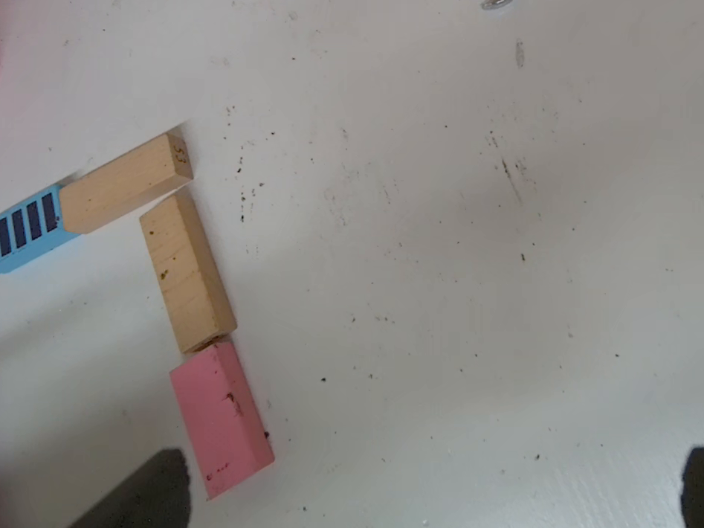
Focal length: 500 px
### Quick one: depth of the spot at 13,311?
From where the picture was taken, the spot at 13,311 is about 340 millimetres away.

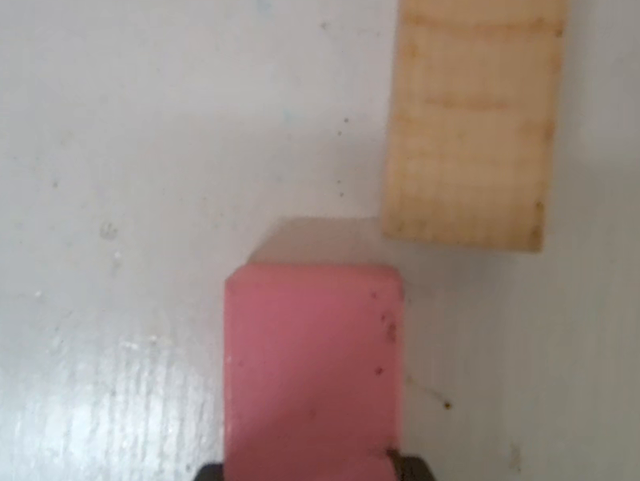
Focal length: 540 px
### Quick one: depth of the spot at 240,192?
From where the picture was taken, the spot at 240,192 is about 102 millimetres away.

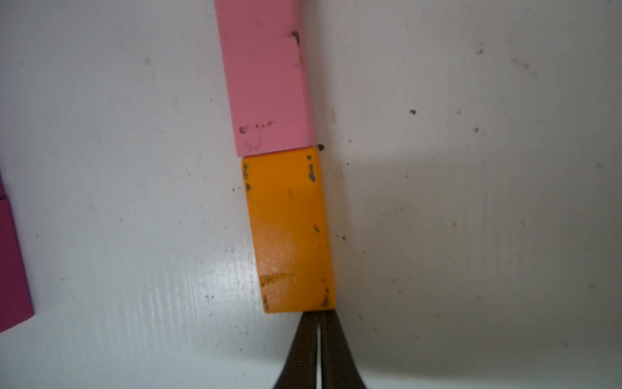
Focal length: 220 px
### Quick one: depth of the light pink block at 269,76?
From where the picture was taken, the light pink block at 269,76 is about 76 millimetres away.

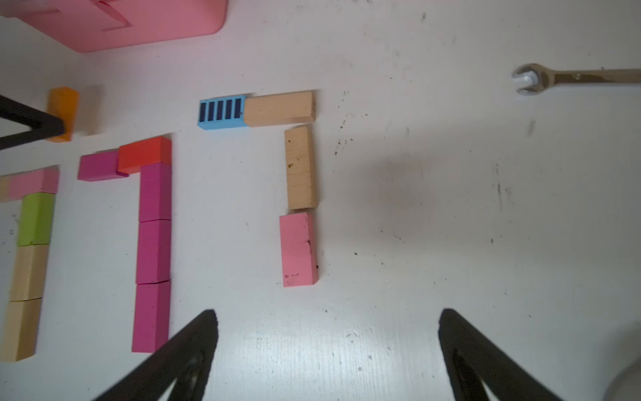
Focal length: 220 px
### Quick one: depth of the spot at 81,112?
From where the picture was taken, the spot at 81,112 is about 314 millimetres away.

